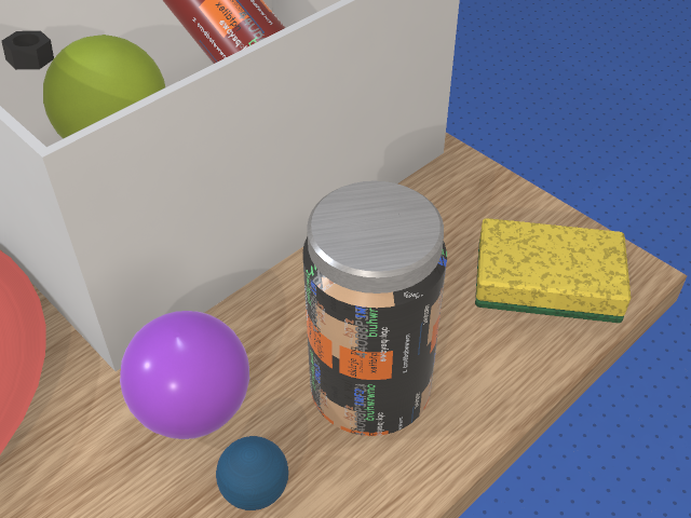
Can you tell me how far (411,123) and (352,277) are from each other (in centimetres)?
24.3

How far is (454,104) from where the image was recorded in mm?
2112

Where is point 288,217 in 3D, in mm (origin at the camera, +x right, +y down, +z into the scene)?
(-37, -27, 561)

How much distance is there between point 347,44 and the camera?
0.508 meters

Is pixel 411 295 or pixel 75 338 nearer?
pixel 411 295

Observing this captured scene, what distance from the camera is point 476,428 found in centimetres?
49.1

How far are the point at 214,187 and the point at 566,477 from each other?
3.593 feet

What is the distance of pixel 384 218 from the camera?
41.2 cm

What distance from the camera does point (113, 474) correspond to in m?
0.472

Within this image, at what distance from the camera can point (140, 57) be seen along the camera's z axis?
53.8 cm

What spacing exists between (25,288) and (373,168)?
24.6 cm

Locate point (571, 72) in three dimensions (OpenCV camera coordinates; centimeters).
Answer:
(58.6, -48.3, 220.2)

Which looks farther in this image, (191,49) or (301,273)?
(191,49)

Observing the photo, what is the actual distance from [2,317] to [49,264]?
2.33 inches

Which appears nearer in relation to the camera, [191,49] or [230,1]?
[230,1]

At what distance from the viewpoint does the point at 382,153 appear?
600 millimetres

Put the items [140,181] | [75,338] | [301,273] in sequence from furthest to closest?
[301,273] > [75,338] > [140,181]

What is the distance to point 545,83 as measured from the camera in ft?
7.119

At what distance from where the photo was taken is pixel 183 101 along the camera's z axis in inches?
17.30

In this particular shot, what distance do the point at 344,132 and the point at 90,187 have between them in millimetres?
187

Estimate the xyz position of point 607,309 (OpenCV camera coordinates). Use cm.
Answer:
(16.5, 3.2, 53.5)

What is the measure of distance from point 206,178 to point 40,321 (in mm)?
142

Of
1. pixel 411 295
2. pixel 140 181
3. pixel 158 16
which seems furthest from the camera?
pixel 158 16
